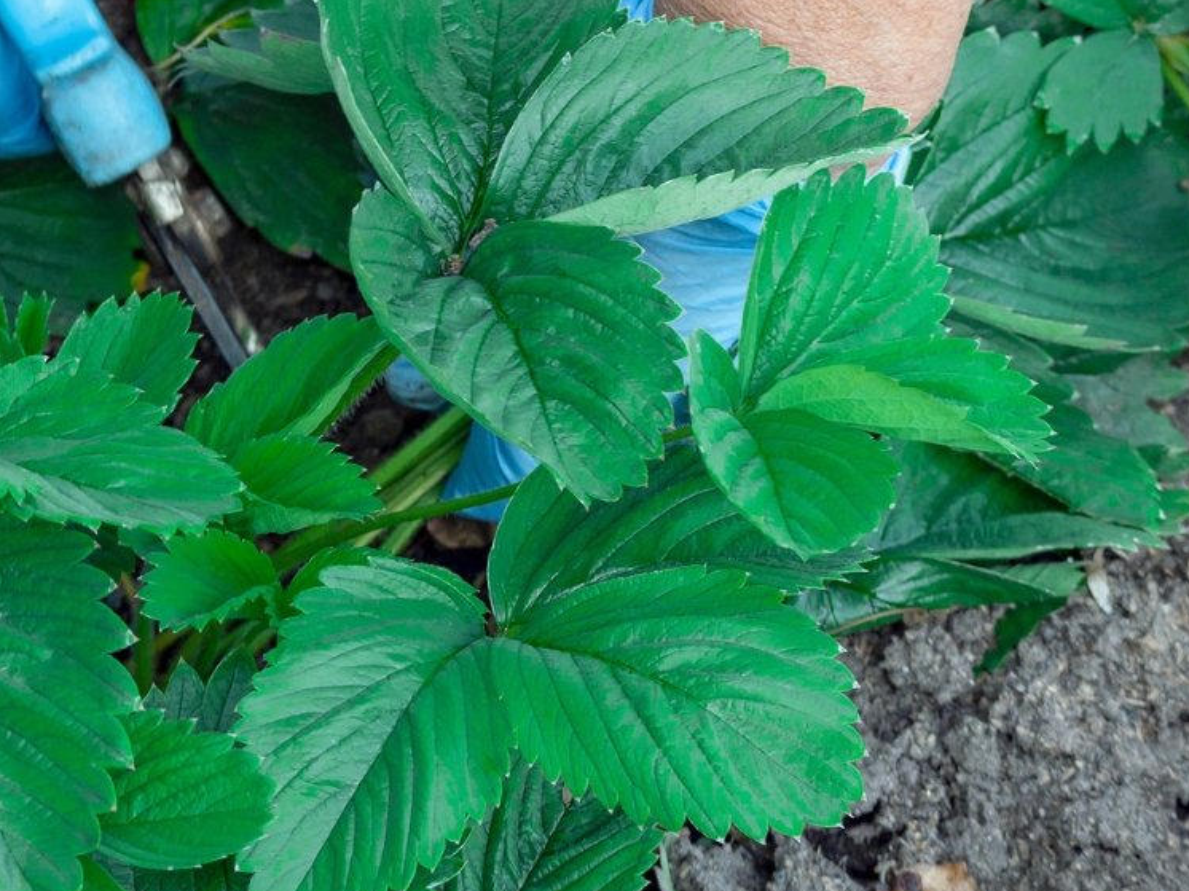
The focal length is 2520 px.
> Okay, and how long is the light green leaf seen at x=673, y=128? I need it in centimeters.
9.3 cm
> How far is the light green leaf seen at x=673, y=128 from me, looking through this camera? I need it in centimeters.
59.0 cm
